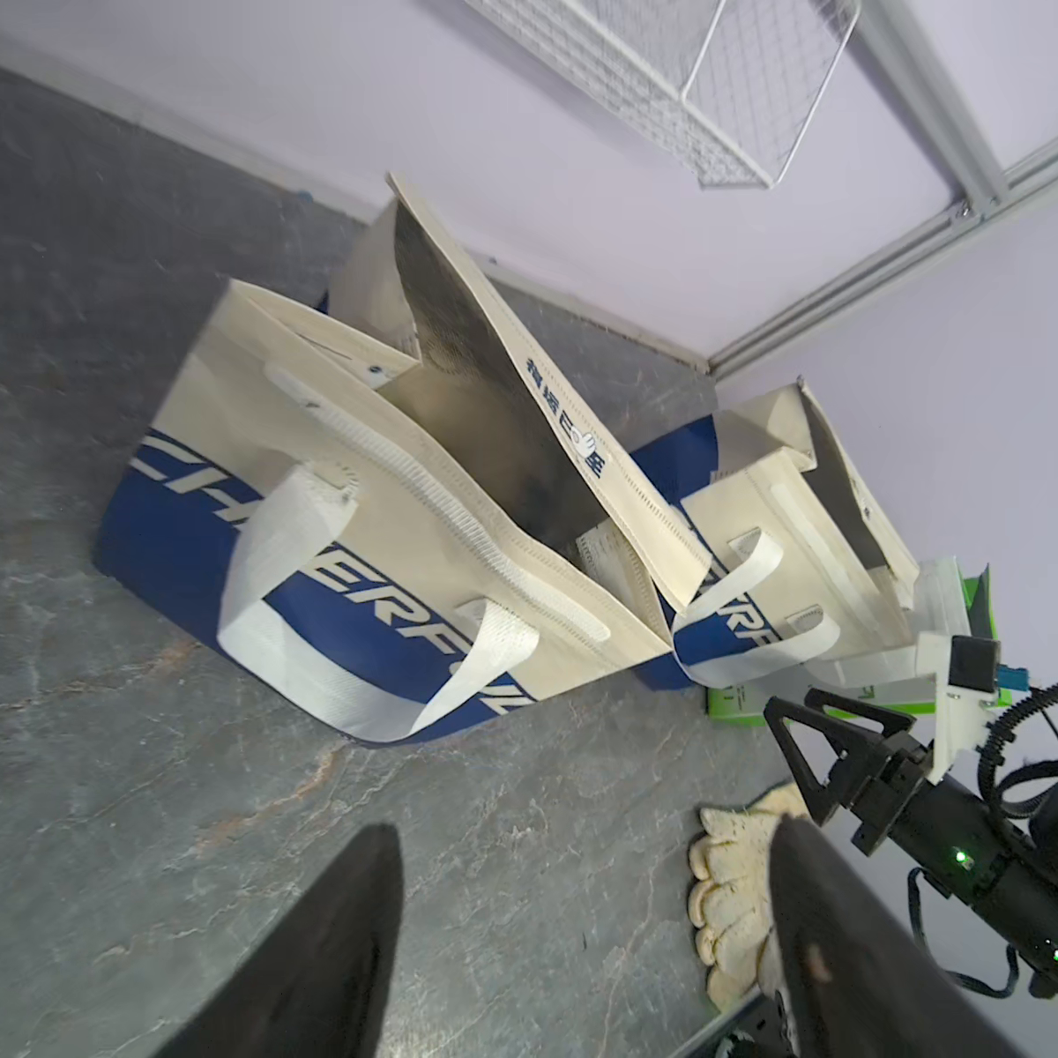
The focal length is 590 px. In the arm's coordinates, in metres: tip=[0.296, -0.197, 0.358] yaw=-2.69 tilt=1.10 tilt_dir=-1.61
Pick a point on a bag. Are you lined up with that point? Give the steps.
Bag: at (300, 526)
Going straight down, the gripper lands at: (149, 832)
Offset right in the image ≈ -0.015 m (as if seen from straight overhead; perspective puts the point's pixel right of the landing spot)
Offset up in the image ≈ 0.093 m
Image right, in the arm's axes = (cos(yaw), sin(yaw)) = (cos(-2.69), sin(-2.69)) = (-0.900, -0.436)
Image up, in the arm's axes = (-sin(yaw), cos(yaw)) = (0.436, -0.900)
Move = offset right × image right + offset up × image up = -0.015 × (-0.900, -0.436) + 0.093 × (0.436, -0.900) = (0.054, -0.077) m
Goal = tip + move = (0.296, -0.197) + (0.054, -0.077) = (0.350, -0.274) m
Length of the move = √(0.054² + (-0.077)²) = 0.094 m
Lined up (within 0.02 m)? 0.094 ≥ 0.02, so no
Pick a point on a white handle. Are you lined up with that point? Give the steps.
White handle: at (729, 670)
Going straight down, the gripper lands at: (149, 832)
Offset right in the image ≈ 0.362 m
Offset up in the image ≈ 0.111 m
Image right, in the arm's axes = (cos(yaw), sin(yaw)) = (cos(-2.69), sin(-2.69)) = (-0.900, -0.436)
Image up, in the arm's axes = (-sin(yaw), cos(yaw)) = (0.436, -0.900)
Move = offset right × image right + offset up × image up = 0.362 × (-0.900, -0.436) + 0.111 × (0.436, -0.900) = (-0.277, -0.258) m
Goal = tip + move = (0.296, -0.197) + (-0.277, -0.258) = (0.019, -0.455) m
Length of the move = √((-0.277)² + (-0.258)²) = 0.379 m
Lined up (within 0.02 m)? 0.379 ≥ 0.02, so no
